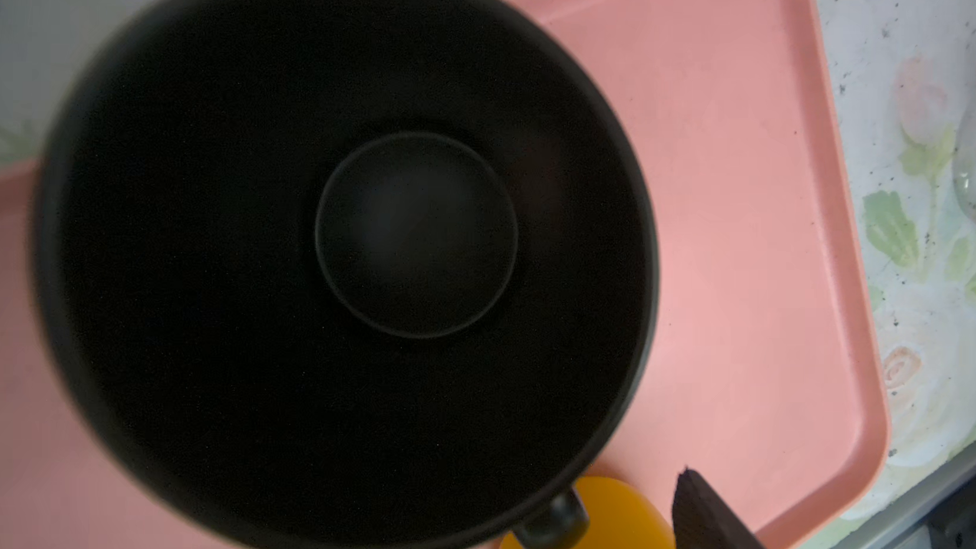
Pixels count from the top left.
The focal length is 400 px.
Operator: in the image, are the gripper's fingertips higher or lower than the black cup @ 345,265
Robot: lower
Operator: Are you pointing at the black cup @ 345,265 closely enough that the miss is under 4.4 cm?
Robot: nope
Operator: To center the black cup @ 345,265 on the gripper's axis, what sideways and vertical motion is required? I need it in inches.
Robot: left: 2.7; up: 1.1
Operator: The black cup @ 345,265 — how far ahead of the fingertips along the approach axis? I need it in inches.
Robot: 2.5
